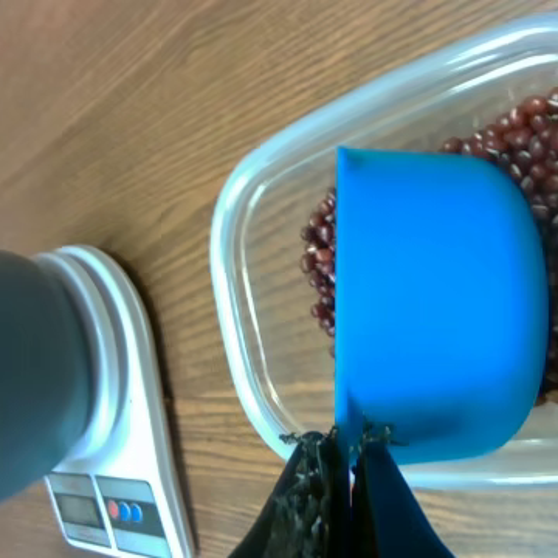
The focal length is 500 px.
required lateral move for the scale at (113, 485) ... left
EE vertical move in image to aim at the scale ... down
